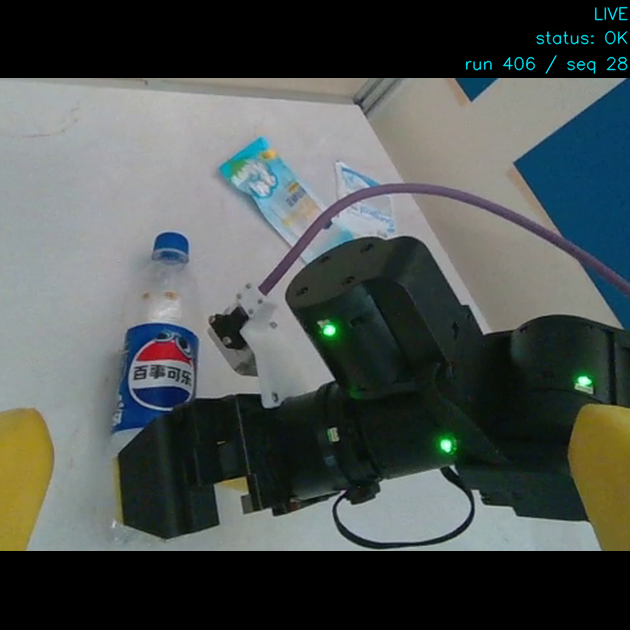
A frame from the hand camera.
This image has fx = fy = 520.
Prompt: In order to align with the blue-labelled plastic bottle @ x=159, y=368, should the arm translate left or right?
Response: Looks like left.

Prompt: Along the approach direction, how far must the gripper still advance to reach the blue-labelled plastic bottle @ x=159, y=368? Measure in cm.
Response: 21.9 centimetres ahead.

